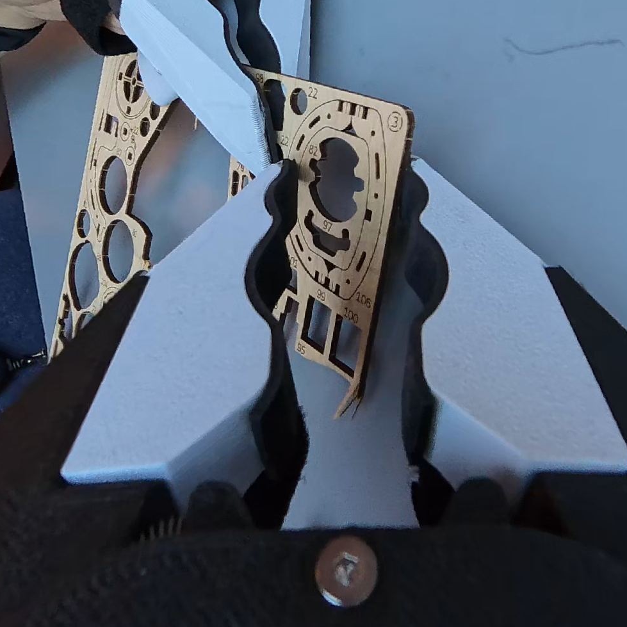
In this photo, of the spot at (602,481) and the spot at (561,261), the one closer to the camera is the spot at (602,481).
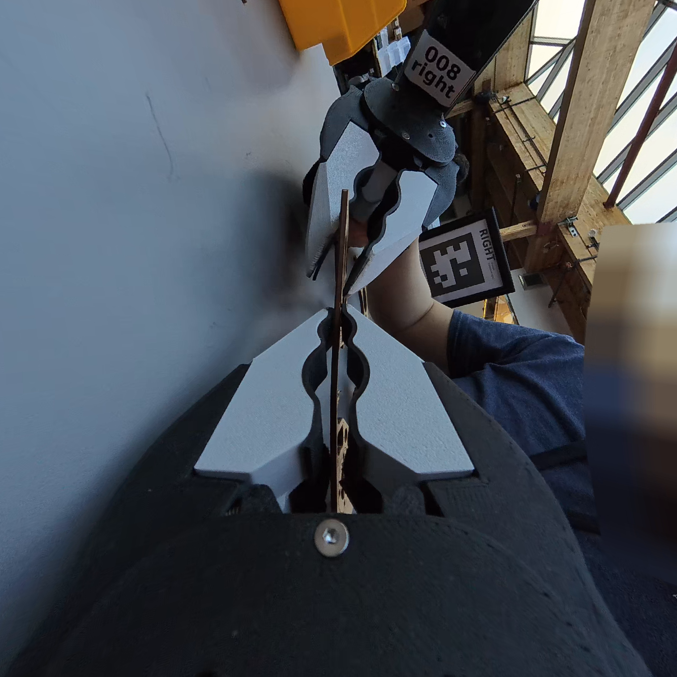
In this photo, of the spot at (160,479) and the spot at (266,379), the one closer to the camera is the spot at (160,479).
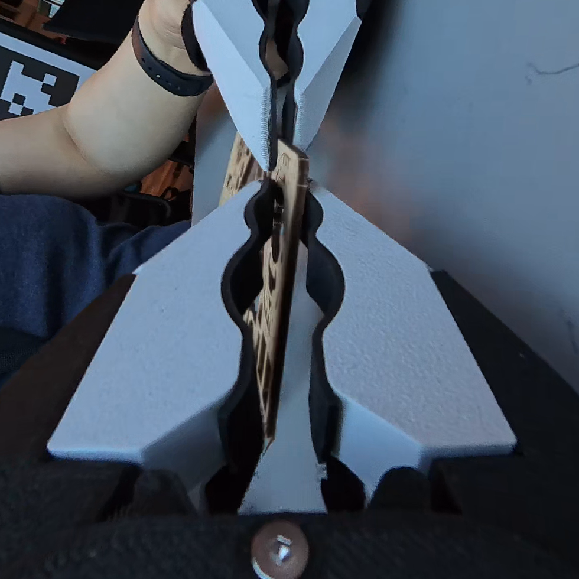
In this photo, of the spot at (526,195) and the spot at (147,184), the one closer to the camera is the spot at (526,195).
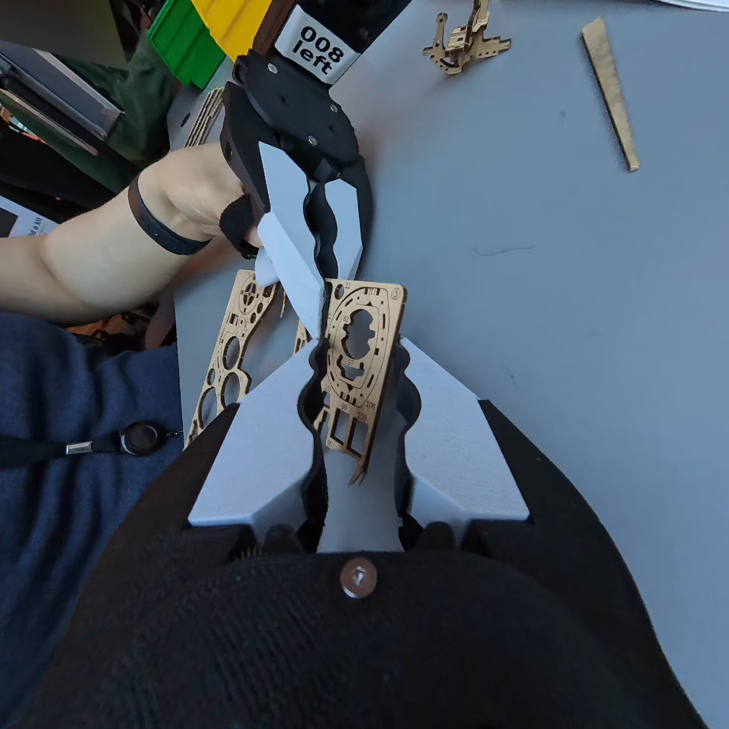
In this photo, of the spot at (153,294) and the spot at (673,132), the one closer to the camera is the spot at (673,132).
